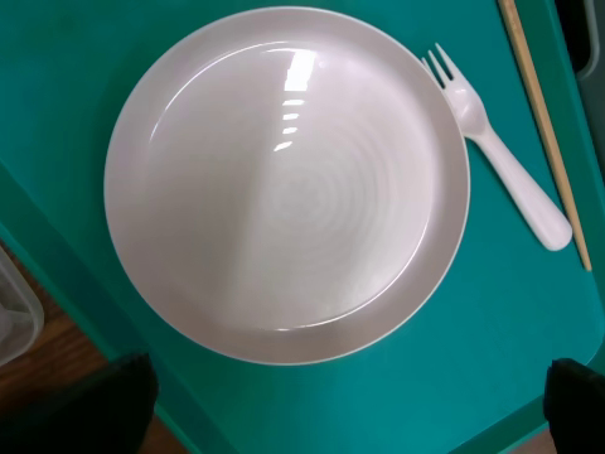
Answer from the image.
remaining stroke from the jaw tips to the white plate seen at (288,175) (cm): 14.2
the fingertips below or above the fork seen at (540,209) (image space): below
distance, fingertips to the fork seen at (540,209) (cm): 20.7
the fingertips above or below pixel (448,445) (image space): above
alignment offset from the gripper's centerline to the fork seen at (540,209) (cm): 11.9 right / 3.1 down
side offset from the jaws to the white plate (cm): 3.4 left
